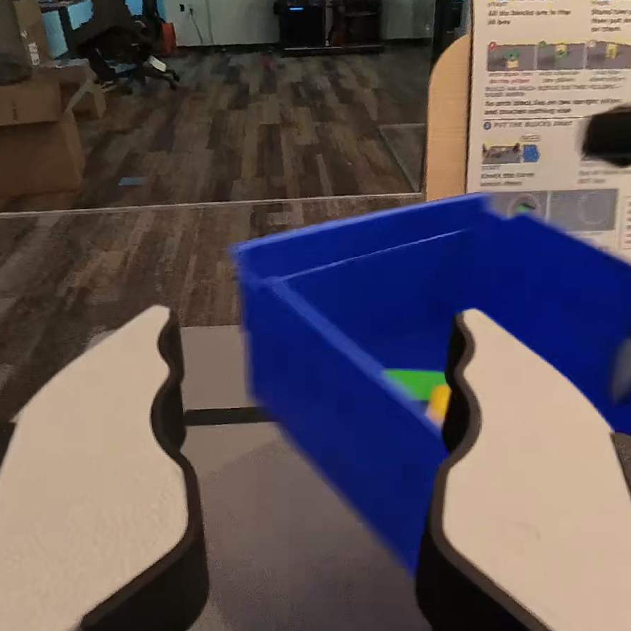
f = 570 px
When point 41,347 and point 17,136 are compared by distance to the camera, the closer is point 41,347.
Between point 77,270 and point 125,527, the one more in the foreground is point 125,527.
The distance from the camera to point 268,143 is 13ft.
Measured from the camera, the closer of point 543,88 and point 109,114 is point 543,88.
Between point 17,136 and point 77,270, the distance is 4ft.
